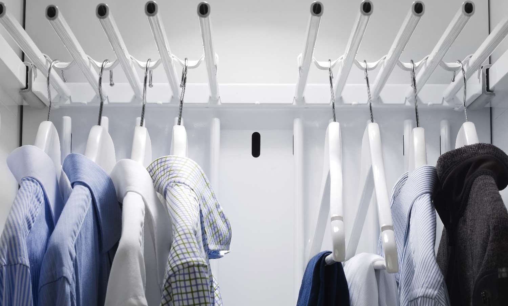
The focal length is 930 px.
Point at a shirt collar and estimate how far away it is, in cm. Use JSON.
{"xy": [205, 197], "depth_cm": 113.2}
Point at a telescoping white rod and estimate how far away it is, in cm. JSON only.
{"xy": [119, 46], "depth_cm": 119.2}
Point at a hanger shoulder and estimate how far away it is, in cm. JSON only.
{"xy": [382, 199], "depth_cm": 111.3}
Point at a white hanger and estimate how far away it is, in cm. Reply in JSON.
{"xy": [367, 190], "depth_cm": 124.6}
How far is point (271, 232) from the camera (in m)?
1.424
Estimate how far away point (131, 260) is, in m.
1.002
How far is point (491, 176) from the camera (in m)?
1.100
